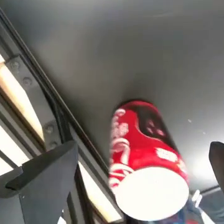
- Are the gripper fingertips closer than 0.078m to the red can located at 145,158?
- yes
